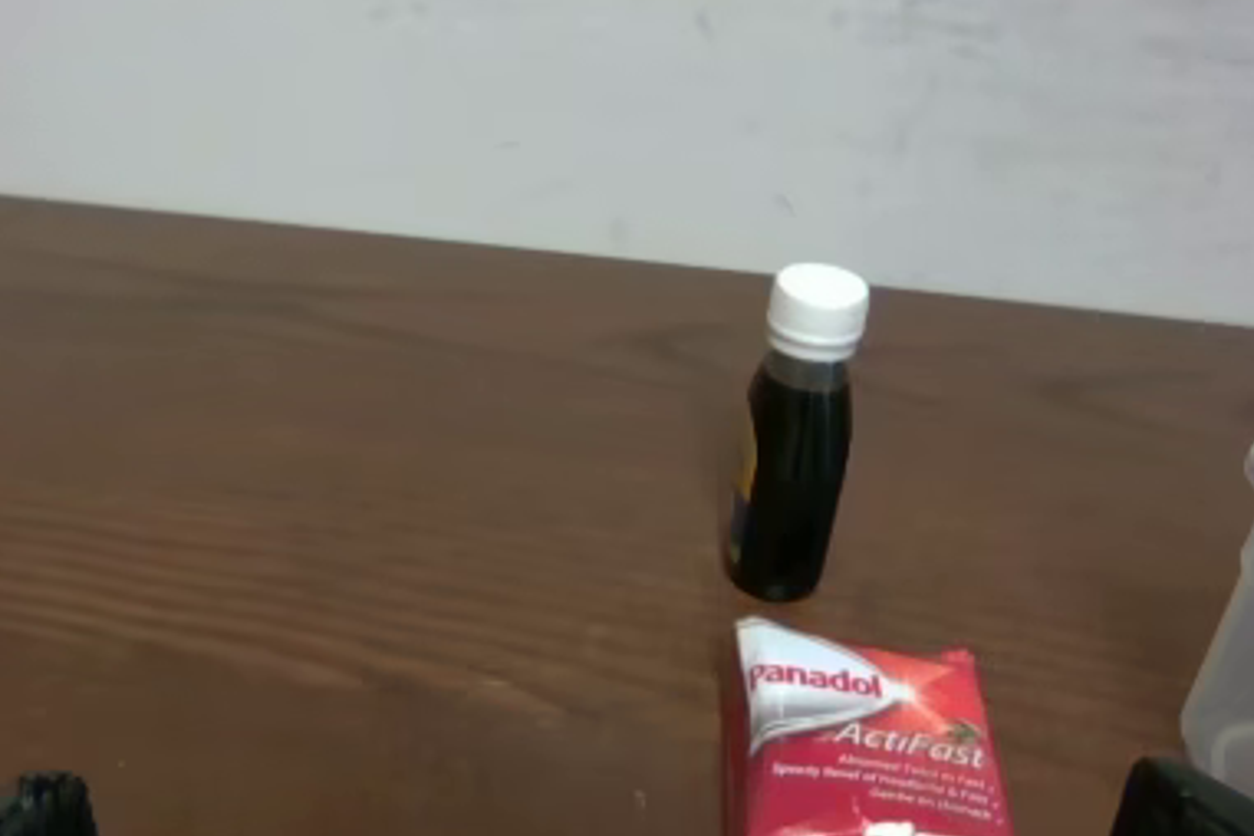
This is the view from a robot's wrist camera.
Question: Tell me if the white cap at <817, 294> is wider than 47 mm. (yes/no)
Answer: no

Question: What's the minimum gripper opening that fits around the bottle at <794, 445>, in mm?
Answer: Roughly 31 mm.

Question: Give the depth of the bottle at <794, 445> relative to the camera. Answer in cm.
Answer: About 33.8 cm.

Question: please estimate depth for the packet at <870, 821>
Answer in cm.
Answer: The camera is 25.2 cm from the packet at <870, 821>.

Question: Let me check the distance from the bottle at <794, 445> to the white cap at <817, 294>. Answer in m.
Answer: Just about 0.049 m.

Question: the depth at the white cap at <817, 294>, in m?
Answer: That's 0.319 m.

